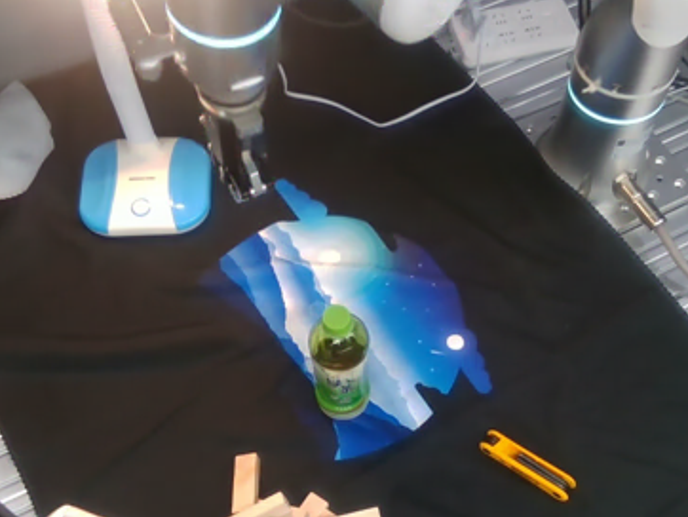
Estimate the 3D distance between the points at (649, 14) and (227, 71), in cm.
45.3
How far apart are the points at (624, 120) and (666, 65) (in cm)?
9.0
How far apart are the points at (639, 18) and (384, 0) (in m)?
0.365
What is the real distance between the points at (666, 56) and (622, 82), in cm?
5.7
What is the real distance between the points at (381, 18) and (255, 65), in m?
0.136
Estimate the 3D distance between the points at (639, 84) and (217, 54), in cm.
51.7
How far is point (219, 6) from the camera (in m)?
0.707
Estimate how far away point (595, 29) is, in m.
1.006
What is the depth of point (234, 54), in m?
0.765
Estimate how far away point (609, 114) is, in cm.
107.6
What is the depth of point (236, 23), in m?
0.729
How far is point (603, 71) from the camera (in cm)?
102.7
